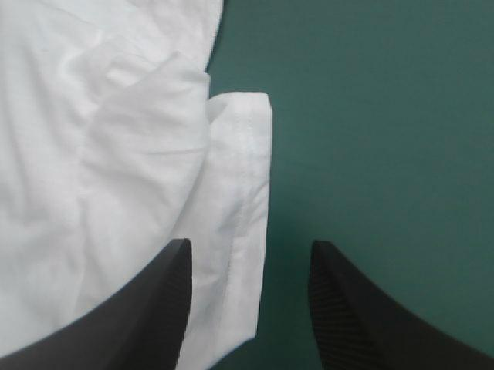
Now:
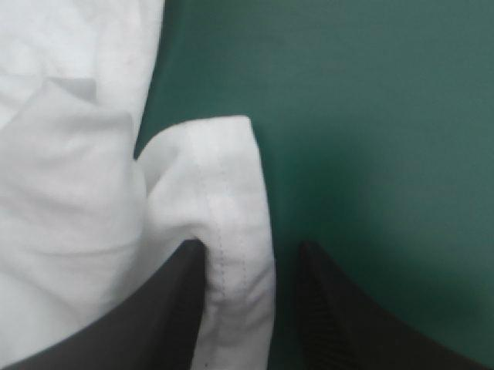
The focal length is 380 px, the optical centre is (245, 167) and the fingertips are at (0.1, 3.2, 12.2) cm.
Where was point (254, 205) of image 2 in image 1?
[264, 143]
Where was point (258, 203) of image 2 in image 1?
[267, 142]
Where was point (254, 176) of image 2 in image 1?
[267, 126]
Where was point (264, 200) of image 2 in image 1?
[270, 141]
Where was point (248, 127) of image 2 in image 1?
[266, 99]
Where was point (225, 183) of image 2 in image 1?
[250, 127]
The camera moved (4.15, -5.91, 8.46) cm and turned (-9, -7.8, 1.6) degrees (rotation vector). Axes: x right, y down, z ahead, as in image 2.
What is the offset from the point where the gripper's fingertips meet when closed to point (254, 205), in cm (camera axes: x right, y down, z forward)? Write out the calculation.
Match in image 1: (264, 143)
Lens distortion: small
With the camera's turn undone = (264, 143) rotated by (9, 7.8, -1.6) degrees = (316, 80)
Parallax in y = 80 − 205 = -125 px
Pixels from centre = 80 − 167 = -87 px
Depth = (focal length × move down − pixels from centre × move ahead) ÷ parallax = (380 × (-5.91) − (-87) × 8.46) ÷ (-125) = (-2245.8 − (-736.02)) ÷ (-125) = -1509.78 ÷ (-125) = 12.1 cm
Right of the camera = (x − centre x) × depth ÷ focal length = (254 − 245) × 12.1 ÷ 380 = 0.3 cm
Down from the camera = (y − centre y) × depth ÷ focal length = (205 − 167) × 12.1 ÷ 380 = 1.2 cm
Offset = (right, down, depth) − fingertips = (0.3, 1.2, 12.1) − (0.1, 3.2, 12.2) = (0.2, -2.0, -0.1) cm
Between the fingers? no
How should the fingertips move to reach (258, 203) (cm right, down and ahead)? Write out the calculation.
Match in image 1: (267, 142)
Lens distortion: small
With the camera's turn undone = (267, 142) rotated by (9, 7.8, -1.6) degrees = (319, 78)
Parallax in y = 78 − 203 = -125 px
Pixels from centre = 78 − 167 = -89 px
Depth = (focal length × move down − pixels from centre × move ahead) ÷ parallax = (380 × (-5.91) − (-89) × 8.46) ÷ (-125) = (-2245.8 − (-752.94)) ÷ (-125) = -1492.86 ÷ (-125) = 11.9 cm
Right of the camera = (x − centre x) × depth ÷ focal length = (258 − 245) × 11.9 ÷ 380 = 0.4 cm
Down from the camera = (y − centre y) × depth ÷ focal length = (203 − 167) × 11.9 ÷ 380 = 1.1 cm
Offset = (right, down, depth) − fingertips = (0.4, 1.1, 11.9) − (0.1, 3.2, 12.2) = (0.3, -2.1, -0.3) cm
Between the fingers? no
